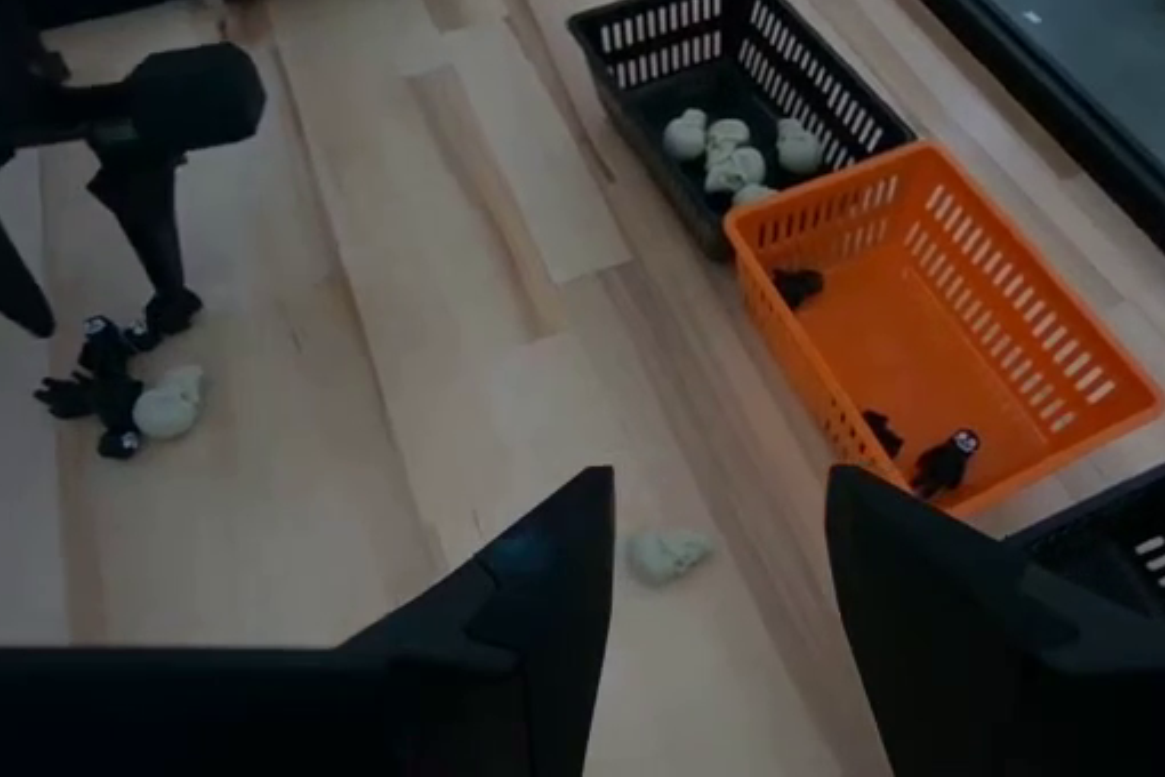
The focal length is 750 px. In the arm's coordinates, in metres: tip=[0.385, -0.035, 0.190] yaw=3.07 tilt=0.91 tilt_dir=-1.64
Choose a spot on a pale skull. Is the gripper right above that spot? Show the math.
Pale skull: pixel (670, 554)
Going straight down, the gripper lands at: (674, 694)
Error right in the picture ≈ -0.001 m
Error up in the picture ≈ 0.052 m
Picture right, in the arm's axes = (cos(yaw), sin(yaw)) = (cos(3.07), sin(3.07)) = (-0.997, 0.072)
Picture up, in the arm's axes = (-sin(yaw), cos(yaw)) = (-0.072, -0.997)
Move = error right × picture right + error up × picture up = -0.001 × (-0.997, 0.072) + 0.052 × (-0.072, -0.997) = (-0.003, -0.052) m
Goal = tip + move = (0.385, -0.035) + (-0.003, -0.052) = (0.382, -0.087) m
Length of the move = √((-0.003)² + (-0.052)²) = 0.052 m
Lined up (within 0.02 m)? 0.052 ≥ 0.02, so no
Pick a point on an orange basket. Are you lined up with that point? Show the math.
Orange basket: pixel (949, 330)
Going straight down, the gripper lands at: (674, 694)
Error right in the picture ≈ 0.135 m
Error up in the picture ≈ 0.161 m
Picture right, in the arm's axes = (cos(yaw), sin(yaw)) = (cos(3.07), sin(3.07)) = (-0.997, 0.072)
Picture up, in the arm's axes = (-sin(yaw), cos(yaw)) = (-0.072, -0.997)
Move = error right × picture right + error up × picture up = 0.135 × (-0.997, 0.072) + 0.161 × (-0.072, -0.997) = (-0.146, -0.151) m
Goal = tip + move = (0.385, -0.035) + (-0.146, -0.151) = (0.239, -0.186) m
Length of the move = √((-0.146)² + (-0.151)²) = 0.210 m
Lined up (within 0.02 m)? 0.210 ≥ 0.02, so no
